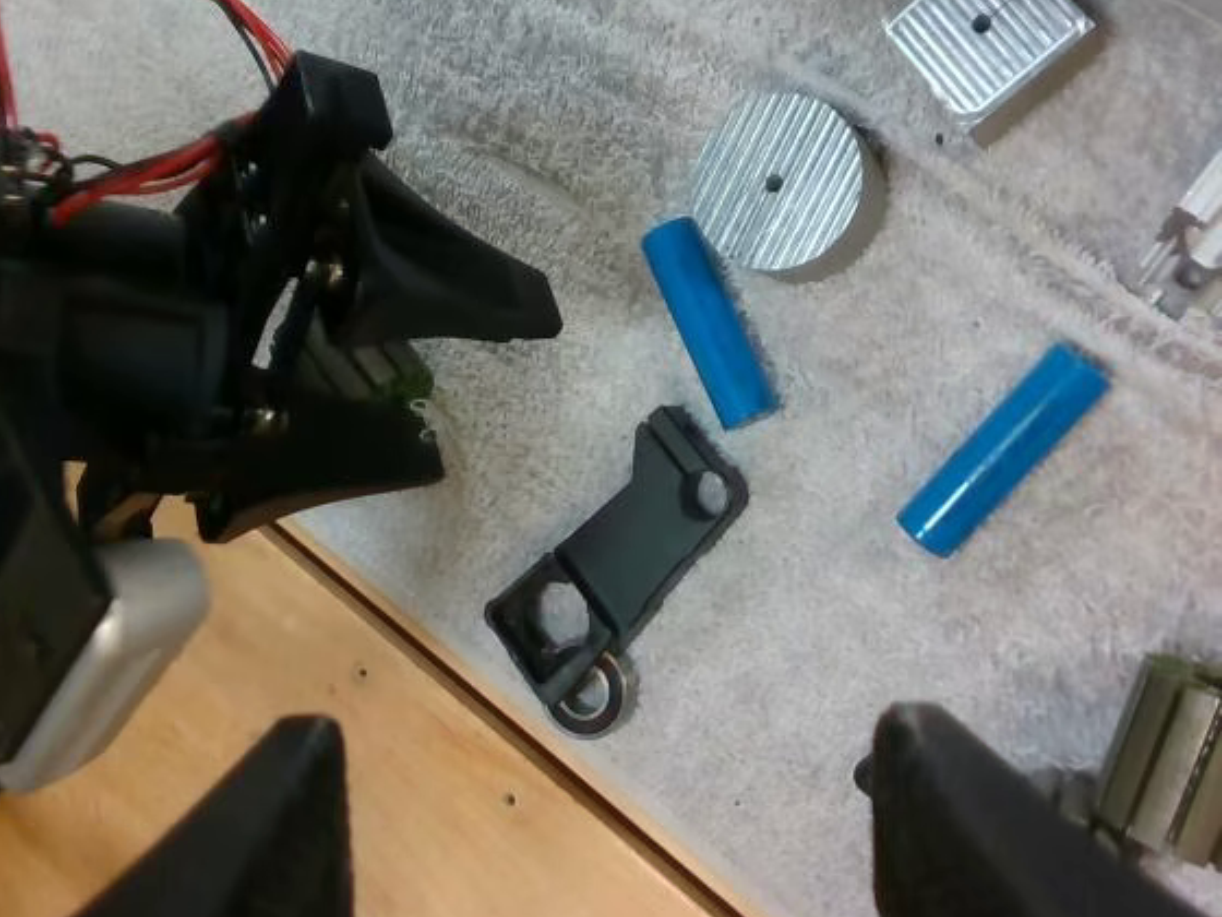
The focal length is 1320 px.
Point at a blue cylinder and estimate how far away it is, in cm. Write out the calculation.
Pixel: (1063, 387)
Edges: (920, 542), (1088, 358)
Apparent size = sqrt((1088 - 920)^2 + (542 - 358)^2) = 249 px
Physical size ≈ 6.5 cm
Depth = focal length * physical size / apparent size = 1320 * 6.5 / 249 = 34.5 cm
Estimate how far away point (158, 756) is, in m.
0.512
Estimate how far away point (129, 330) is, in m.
0.284
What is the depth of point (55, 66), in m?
0.537
